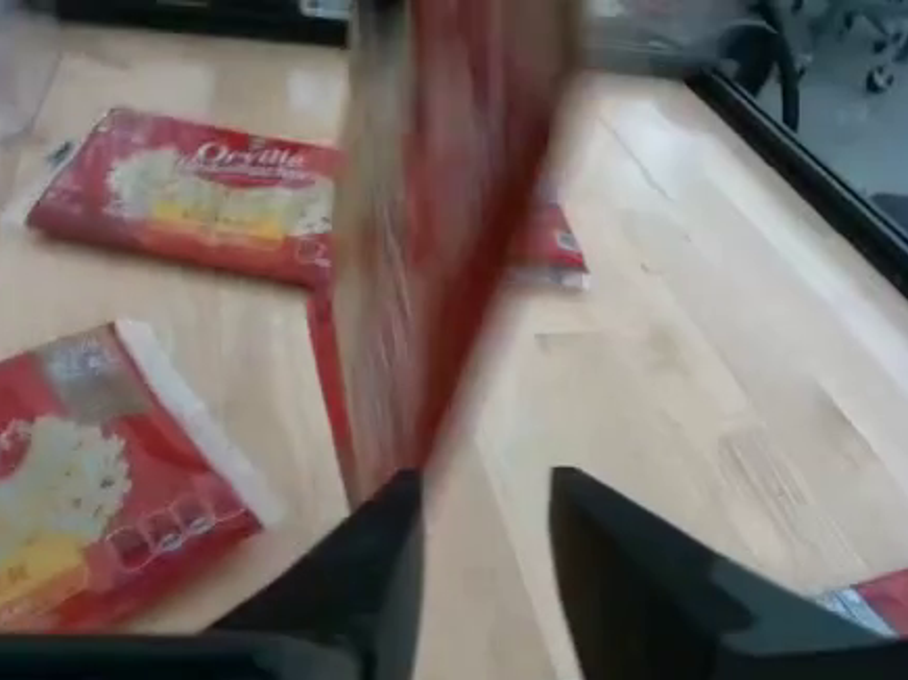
Across and up/down, how far is the hanging bag at (437, 230) from where the TCP is pointing?
1: 0.7 centimetres to the left; 3.8 centimetres up
2: 0.7 centimetres to the left; 3.8 centimetres down
=> 1
If the hand keeps moving straight where it points, how far until the fingertips are level with the hanging bag at (437, 230)?
1: 13.6 centimetres
2: 2.9 centimetres
3: 6.3 centimetres
4: 29.3 centimetres
=> 2
